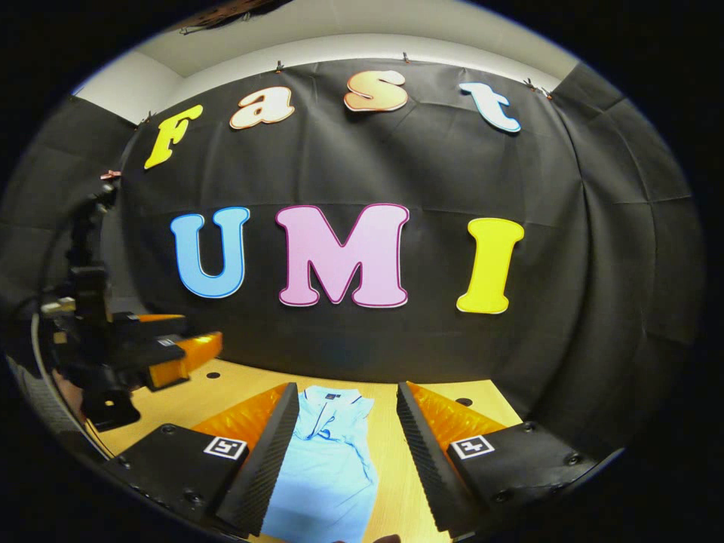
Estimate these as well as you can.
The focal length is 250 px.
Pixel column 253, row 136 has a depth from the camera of 23 inches.
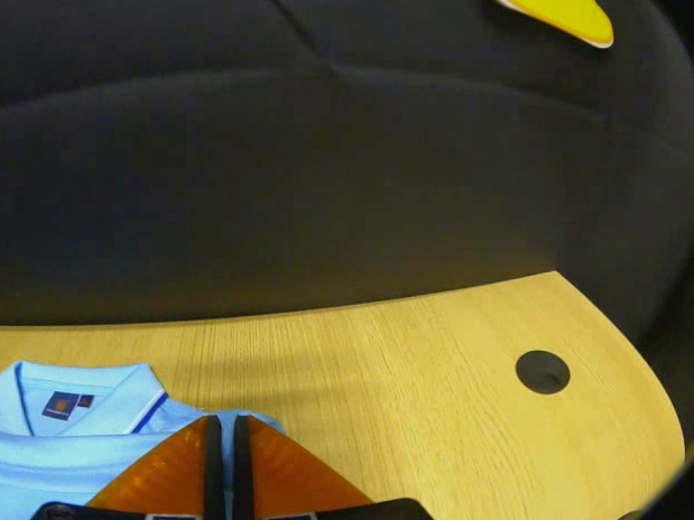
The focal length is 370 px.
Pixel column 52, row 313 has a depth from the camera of 10 inches.
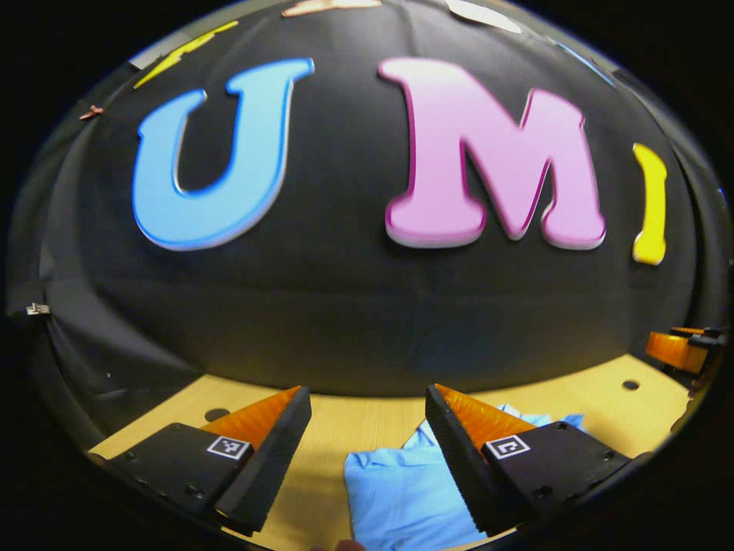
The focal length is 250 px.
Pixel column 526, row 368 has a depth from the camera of 13 inches.
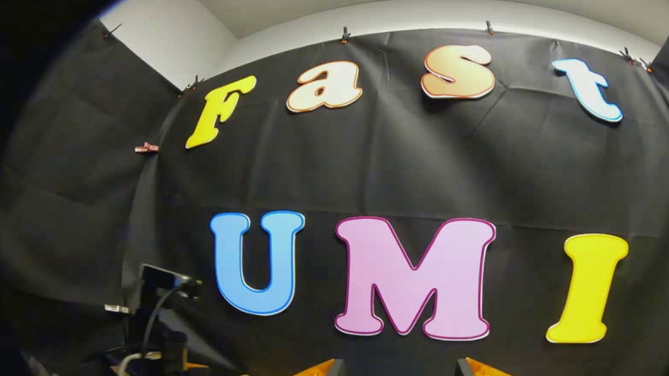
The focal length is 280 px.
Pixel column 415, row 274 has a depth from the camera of 21 inches.
